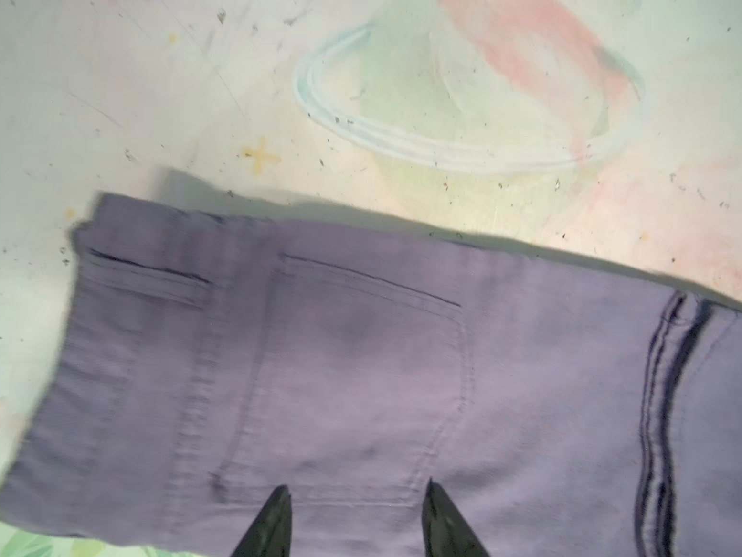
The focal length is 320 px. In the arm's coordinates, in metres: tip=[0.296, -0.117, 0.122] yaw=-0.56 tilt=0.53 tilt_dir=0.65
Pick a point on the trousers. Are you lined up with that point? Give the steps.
Trousers: pixel (337, 361)
Where the gripper would land: (320, 410)
Gap right in the image: about 0.010 m
Gap up in the image: about 0.026 m
Image right, in the arm's axes = (cos(yaw), sin(yaw)) = (cos(-0.56), sin(-0.56)) = (0.847, -0.531)
Image up, in the arm's axes = (-sin(yaw), cos(yaw)) = (0.531, 0.847)
Move = gap right * image right + gap up * image up = 0.010 * (0.847, -0.531) + 0.026 * (0.531, 0.847) = (0.022, 0.017) m
Target = tip + move = (0.296, -0.117) + (0.022, 0.017) = (0.318, -0.100) m
Distance to move = sqrt(0.022^2 + 0.017^2) = 0.028 m
Lined up (within 0.02 m)? 0.028 >= 0.02, so no
